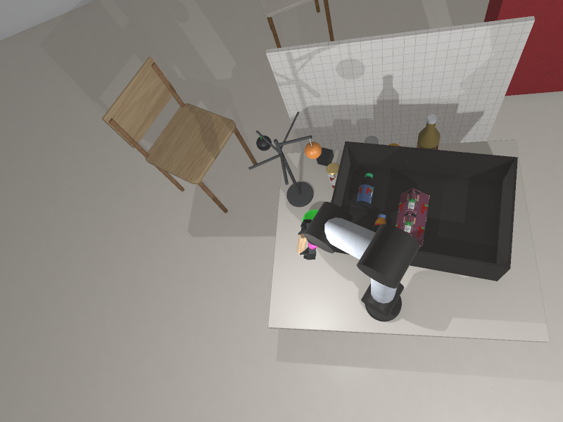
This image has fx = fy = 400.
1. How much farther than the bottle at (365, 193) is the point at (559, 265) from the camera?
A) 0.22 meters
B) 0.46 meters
B
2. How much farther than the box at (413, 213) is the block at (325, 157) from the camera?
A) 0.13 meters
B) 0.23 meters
B
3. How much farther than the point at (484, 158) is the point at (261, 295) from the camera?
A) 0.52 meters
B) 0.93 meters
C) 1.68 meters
B
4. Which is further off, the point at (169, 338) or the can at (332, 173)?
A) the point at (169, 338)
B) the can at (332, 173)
A
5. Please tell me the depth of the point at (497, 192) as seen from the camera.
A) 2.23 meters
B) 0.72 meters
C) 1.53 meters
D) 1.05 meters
C
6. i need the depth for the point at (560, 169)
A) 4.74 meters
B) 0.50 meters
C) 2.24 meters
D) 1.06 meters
C
